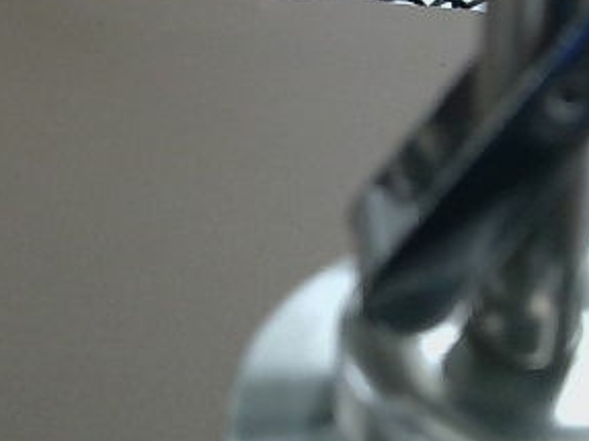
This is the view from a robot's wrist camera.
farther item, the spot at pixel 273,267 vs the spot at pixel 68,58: The spot at pixel 68,58
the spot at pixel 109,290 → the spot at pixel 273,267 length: 60 mm
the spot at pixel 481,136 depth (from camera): 124 mm
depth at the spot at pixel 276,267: 361 mm
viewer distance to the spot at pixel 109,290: 348 mm
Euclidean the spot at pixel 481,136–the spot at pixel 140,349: 221 mm
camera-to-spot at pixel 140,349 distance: 324 mm
